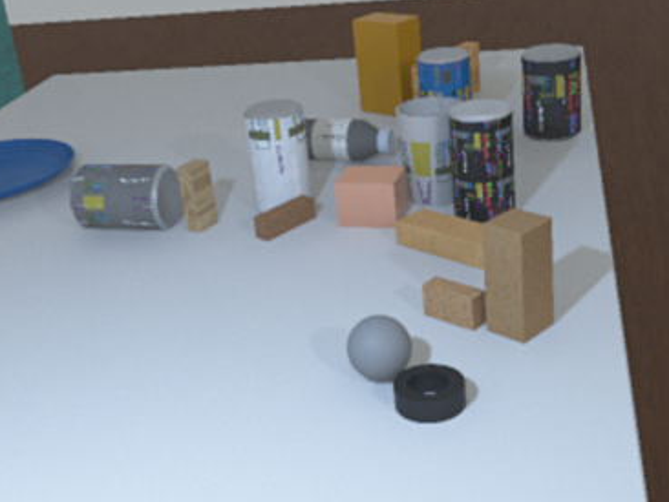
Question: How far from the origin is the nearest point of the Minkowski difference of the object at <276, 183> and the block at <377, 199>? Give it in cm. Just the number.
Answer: 4.8

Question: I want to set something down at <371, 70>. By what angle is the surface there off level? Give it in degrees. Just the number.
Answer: 90

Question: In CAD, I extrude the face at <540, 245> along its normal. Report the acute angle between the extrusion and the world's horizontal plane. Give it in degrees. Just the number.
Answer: 0

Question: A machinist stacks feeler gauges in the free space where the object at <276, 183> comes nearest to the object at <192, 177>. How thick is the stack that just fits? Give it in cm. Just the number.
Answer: 4.8

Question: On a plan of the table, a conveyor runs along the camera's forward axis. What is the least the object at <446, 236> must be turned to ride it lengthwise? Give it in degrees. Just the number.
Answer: 42

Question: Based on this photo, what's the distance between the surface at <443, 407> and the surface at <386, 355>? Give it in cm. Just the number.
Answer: 6.5

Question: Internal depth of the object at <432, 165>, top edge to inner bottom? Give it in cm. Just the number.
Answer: 10.6

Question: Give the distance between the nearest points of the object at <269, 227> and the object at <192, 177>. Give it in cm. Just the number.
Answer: 7.0

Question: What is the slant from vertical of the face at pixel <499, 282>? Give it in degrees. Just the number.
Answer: 0

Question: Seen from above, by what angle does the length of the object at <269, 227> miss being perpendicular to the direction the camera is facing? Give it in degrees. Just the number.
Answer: 47

